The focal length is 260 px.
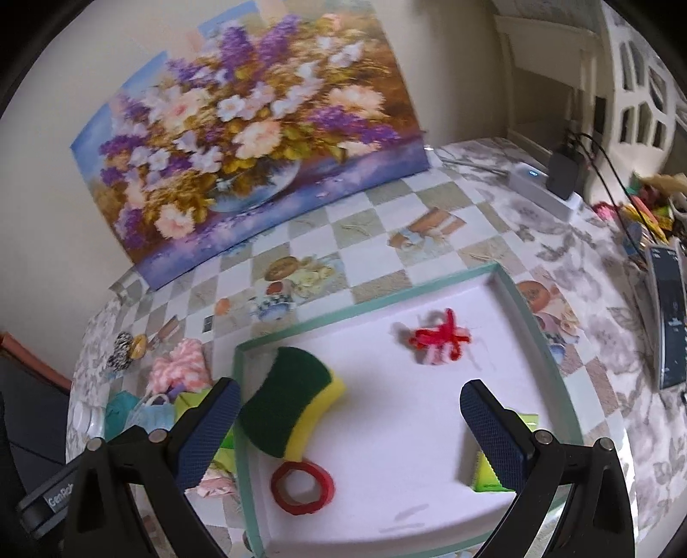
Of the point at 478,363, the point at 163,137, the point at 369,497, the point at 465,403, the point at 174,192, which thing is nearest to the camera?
the point at 465,403

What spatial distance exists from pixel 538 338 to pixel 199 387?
1.140 ft

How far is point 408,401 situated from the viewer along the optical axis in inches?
8.52

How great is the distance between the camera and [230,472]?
0.221m

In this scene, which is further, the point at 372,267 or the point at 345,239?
the point at 345,239

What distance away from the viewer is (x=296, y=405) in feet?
0.671

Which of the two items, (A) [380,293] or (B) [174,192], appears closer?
(A) [380,293]

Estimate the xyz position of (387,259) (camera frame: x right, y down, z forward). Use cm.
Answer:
(4.7, -5.1, 30.8)

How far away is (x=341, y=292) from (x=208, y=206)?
277 mm

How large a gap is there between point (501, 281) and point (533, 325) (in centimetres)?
5.8

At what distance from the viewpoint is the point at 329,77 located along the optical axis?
277 mm

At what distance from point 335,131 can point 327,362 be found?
321 millimetres

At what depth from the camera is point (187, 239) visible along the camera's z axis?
40.0 cm

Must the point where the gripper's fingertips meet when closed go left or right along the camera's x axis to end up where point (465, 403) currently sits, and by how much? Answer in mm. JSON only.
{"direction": "right", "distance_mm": 48}

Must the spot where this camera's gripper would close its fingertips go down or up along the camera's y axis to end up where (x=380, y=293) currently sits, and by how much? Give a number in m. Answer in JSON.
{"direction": "up", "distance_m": 0.046}

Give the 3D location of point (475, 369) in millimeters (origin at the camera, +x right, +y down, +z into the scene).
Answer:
(114, 60, 212)

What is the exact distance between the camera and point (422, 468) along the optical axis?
0.181m

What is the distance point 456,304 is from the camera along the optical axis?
25.0 cm

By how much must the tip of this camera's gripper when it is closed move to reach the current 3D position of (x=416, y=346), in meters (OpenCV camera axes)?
(0.058, 0.001, 0.091)

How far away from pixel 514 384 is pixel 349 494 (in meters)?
0.173

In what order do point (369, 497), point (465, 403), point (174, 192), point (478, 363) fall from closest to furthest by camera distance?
1. point (465, 403)
2. point (369, 497)
3. point (478, 363)
4. point (174, 192)

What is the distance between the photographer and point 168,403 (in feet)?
0.739

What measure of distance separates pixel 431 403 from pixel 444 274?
139mm

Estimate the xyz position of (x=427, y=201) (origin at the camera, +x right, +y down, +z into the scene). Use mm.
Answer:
(112, -142, 340)

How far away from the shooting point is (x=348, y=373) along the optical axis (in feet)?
0.808

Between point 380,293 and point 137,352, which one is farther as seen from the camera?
point 137,352

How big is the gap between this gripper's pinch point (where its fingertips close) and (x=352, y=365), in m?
0.123
